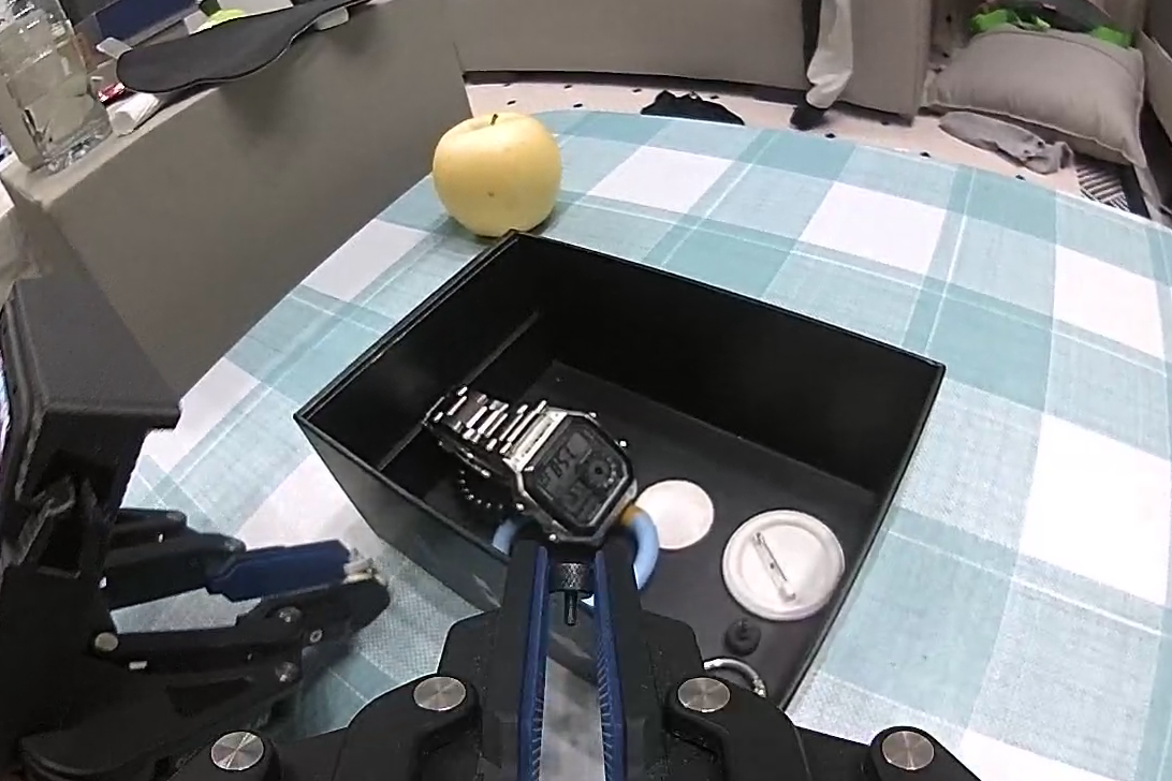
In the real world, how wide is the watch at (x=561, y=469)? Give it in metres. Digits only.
0.034
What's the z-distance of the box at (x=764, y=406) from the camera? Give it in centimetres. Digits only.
23.7
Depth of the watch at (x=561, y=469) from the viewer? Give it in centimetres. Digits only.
21.6
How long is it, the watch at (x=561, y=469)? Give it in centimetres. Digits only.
7.5
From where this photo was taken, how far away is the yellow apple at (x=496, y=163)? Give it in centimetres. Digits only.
34.5
